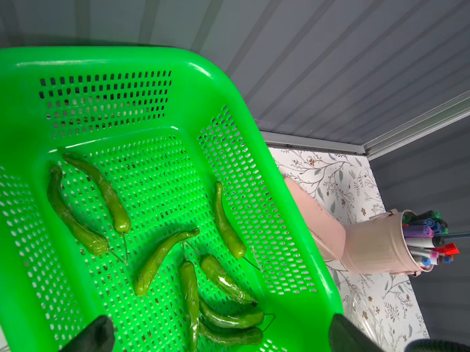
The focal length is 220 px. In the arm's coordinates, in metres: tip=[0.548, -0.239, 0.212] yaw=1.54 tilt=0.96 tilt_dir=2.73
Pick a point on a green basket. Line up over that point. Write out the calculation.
Green basket: at (144, 108)
Going straight down, the gripper lands at: (139, 309)
Gap right in the picture ≈ -0.030 m (measured parallel to the ground, though from here the point appears right of the landing spot)
Gap up in the picture ≈ 0.214 m
Picture right, in the arm's axes = (cos(yaw), sin(yaw)) = (cos(1.54), sin(1.54)) = (0.031, 1.000)
Picture up, in the arm's axes = (-sin(yaw), cos(yaw)) = (-1.000, 0.031)
Move = gap right × picture right + gap up × picture up = -0.030 × (0.031, 1.000) + 0.214 × (-1.000, 0.031) = (-0.215, -0.023) m
New position = tip + move = (0.548, -0.239) + (-0.215, -0.023) = (0.333, -0.262) m
Length of the move = √((-0.215)² + (-0.023)²) = 0.216 m
Lined up before the move (within 0.02 m)? 0.216 ≥ 0.02, so no
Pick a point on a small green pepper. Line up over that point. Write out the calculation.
Small green pepper: at (147, 274)
Going straight down, the gripper lands at: (139, 309)
Gap right in the picture ≈ 0.000 m
Gap up in the picture ≈ 0.032 m
Picture right, in the arm's axes = (cos(yaw), sin(yaw)) = (cos(1.54), sin(1.54)) = (0.031, 1.000)
Picture up, in the arm's axes = (-sin(yaw), cos(yaw)) = (-1.000, 0.031)
Move = gap right × picture right + gap up × picture up = 0.000 × (0.031, 1.000) + 0.032 × (-1.000, 0.031) = (-0.032, 0.001) m
New position = tip + move = (0.548, -0.239) + (-0.032, 0.001) = (0.516, -0.238) m
Length of the move = √((-0.032)² + 0.001²) = 0.032 m
Lined up before the move (within 0.02 m)? 0.032 ≥ 0.02, so no
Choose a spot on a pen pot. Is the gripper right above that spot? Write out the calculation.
Pen pot: at (375, 252)
Going straight down, the gripper lands at: (139, 309)
Gap right in the picture ≈ 0.362 m
Gap up in the picture ≈ 0.075 m
Picture right, in the arm's axes = (cos(yaw), sin(yaw)) = (cos(1.54), sin(1.54)) = (0.031, 1.000)
Picture up, in the arm's axes = (-sin(yaw), cos(yaw)) = (-1.000, 0.031)
Move = gap right × picture right + gap up × picture up = 0.362 × (0.031, 1.000) + 0.075 × (-1.000, 0.031) = (-0.064, 0.364) m
New position = tip + move = (0.548, -0.239) + (-0.064, 0.364) = (0.484, 0.125) m
Length of the move = √((-0.064)² + 0.364²) = 0.370 m
Lined up (within 0.02 m)? 0.370 ≥ 0.02, so no
